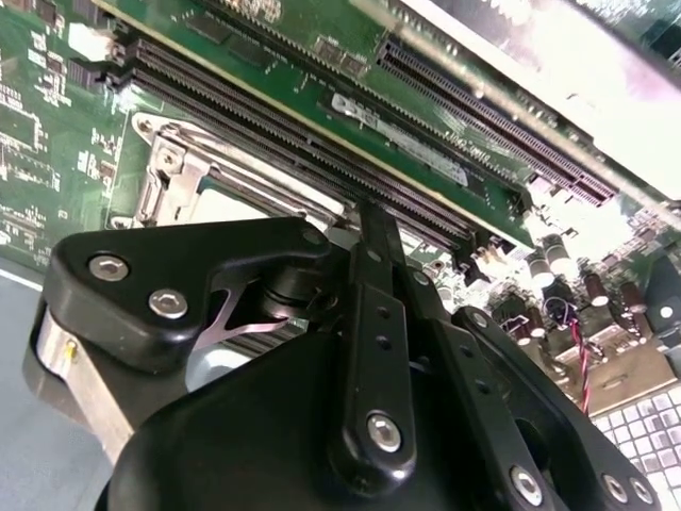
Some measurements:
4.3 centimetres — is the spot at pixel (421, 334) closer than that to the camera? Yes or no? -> No
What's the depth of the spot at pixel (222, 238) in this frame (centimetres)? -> 9.5
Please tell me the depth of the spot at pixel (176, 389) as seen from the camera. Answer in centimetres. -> 7.0
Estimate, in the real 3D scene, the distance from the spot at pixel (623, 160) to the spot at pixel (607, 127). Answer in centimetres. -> 0.6
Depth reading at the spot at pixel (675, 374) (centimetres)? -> 15.6
